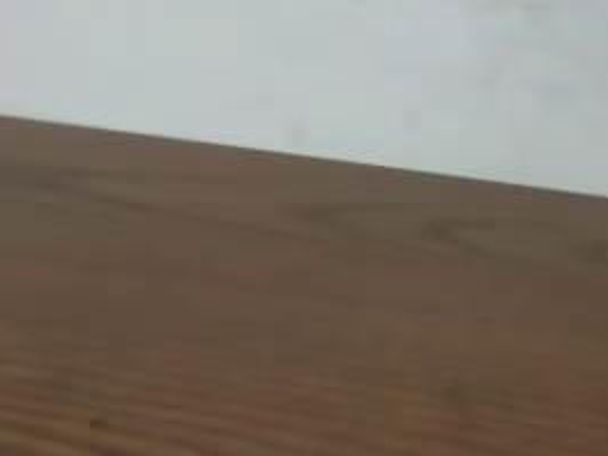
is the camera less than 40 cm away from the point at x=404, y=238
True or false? false
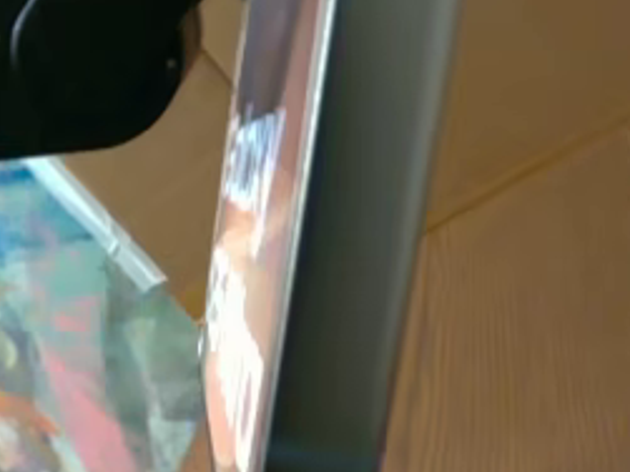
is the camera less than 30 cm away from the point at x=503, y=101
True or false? false
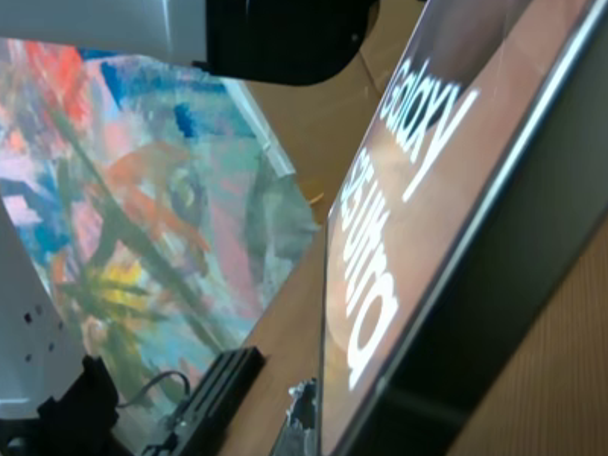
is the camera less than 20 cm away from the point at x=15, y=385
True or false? false
